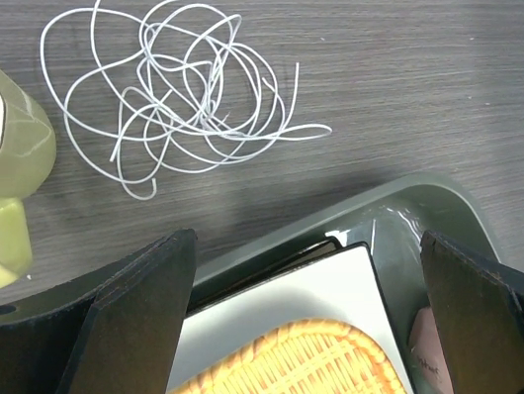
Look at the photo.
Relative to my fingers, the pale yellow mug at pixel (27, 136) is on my left.
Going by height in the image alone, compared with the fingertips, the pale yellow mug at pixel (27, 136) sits higher.
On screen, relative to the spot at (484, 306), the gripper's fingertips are higher.
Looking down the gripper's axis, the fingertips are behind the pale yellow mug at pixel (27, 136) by 0.06m.
